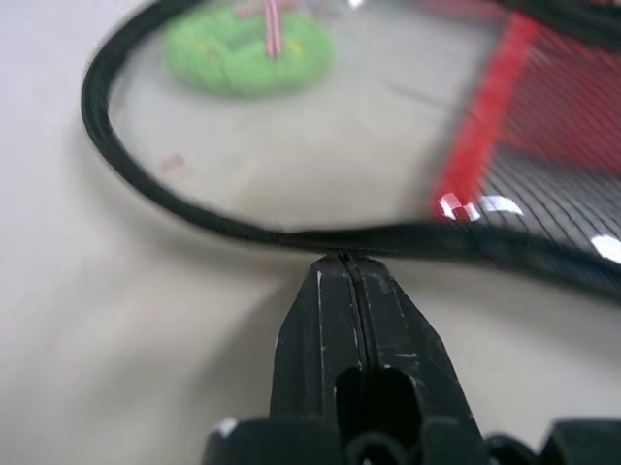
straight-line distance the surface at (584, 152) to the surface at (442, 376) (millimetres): 100
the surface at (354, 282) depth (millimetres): 74
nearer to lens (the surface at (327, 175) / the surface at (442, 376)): surface at (442, 376)
